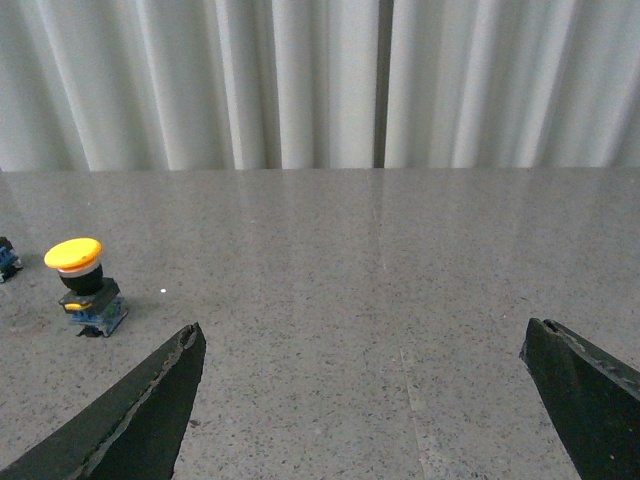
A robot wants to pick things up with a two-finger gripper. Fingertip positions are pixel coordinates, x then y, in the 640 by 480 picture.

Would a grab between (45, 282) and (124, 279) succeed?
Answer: Yes

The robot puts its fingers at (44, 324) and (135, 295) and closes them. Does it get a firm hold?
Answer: No

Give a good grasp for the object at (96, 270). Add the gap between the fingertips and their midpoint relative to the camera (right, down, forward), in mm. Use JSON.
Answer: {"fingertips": [[41, 296], [123, 269]], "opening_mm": 61, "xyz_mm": [-189, 30, 317]}

